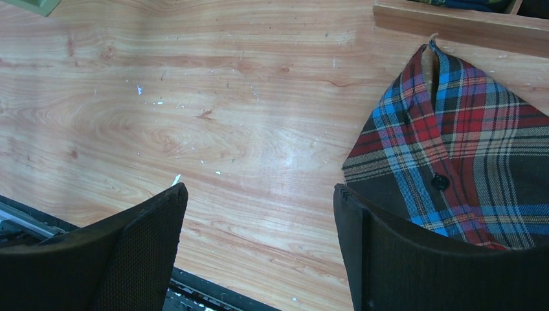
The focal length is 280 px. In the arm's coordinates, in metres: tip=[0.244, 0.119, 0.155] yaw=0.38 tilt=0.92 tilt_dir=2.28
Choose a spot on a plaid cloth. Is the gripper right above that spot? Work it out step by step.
Plaid cloth: pixel (447, 163)
Where the gripper would land: (323, 171)
Gap right in the picture ≈ 0.106 m
Gap up in the picture ≈ 0.012 m
Picture right, in the arm's axes = (cos(yaw), sin(yaw)) = (cos(0.38), sin(0.38)) = (0.929, 0.371)
Picture up, in the arm's axes = (-sin(yaw), cos(yaw)) = (-0.371, 0.929)
Move = gap right · picture right + gap up · picture up = 0.106 · (0.929, 0.371) + 0.012 · (-0.371, 0.929) = (0.094, 0.050) m
Goal = tip + move = (0.244, 0.119) + (0.094, 0.050) = (0.338, 0.169) m
Distance to move = √(0.094² + 0.050²) = 0.106 m
Lined up (within 0.02 m)? 0.106 ≥ 0.02, so no
